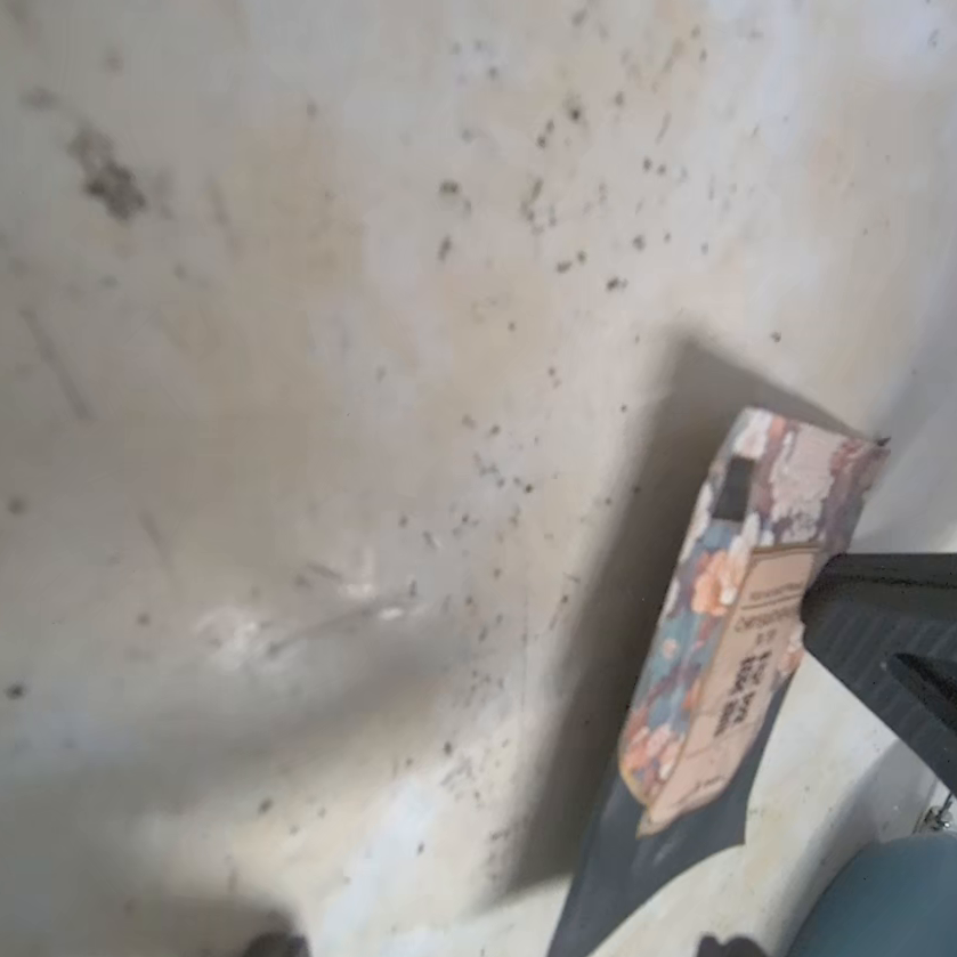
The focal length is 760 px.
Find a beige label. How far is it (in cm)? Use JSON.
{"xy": [753, 657], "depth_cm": 13.6}
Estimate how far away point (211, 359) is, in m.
0.061
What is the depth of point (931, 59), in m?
0.110
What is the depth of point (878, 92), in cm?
10.5
